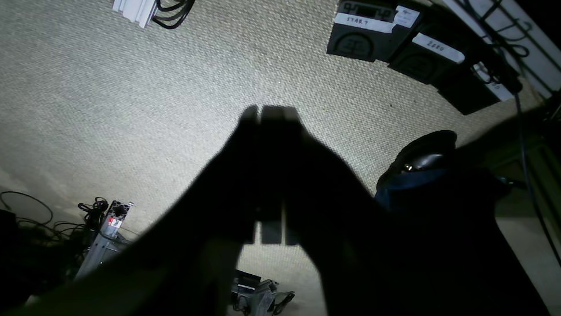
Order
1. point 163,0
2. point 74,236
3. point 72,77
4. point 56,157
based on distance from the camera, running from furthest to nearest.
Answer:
point 74,236 → point 56,157 → point 72,77 → point 163,0

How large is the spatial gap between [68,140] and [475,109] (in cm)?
101.5

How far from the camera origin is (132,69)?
67.3cm

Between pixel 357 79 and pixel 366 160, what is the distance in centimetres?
24.2

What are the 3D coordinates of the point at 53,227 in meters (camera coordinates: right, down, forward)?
(-0.985, 0.300, 1.374)

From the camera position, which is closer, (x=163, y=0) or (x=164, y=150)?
(x=163, y=0)

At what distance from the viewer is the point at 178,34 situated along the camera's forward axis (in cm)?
59.4

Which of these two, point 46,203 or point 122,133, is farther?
point 46,203

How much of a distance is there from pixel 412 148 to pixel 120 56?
67.4 cm

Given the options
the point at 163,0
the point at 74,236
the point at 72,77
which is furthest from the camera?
the point at 74,236

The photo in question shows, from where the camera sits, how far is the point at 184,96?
71.1 centimetres

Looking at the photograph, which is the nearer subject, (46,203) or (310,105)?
(310,105)

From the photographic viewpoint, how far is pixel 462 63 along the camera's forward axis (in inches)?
20.68

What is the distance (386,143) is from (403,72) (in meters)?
0.212

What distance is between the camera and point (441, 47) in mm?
508

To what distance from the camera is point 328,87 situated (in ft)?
2.101

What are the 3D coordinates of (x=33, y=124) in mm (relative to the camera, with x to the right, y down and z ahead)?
(-673, -93, 855)

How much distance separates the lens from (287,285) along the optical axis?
1558 millimetres

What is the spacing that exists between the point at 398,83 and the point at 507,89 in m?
0.182

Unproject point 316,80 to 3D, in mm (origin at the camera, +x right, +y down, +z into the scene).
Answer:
(72, -155, 632)

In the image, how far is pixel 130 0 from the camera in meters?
0.535

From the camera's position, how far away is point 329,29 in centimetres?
54.7

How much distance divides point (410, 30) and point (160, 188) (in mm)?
841
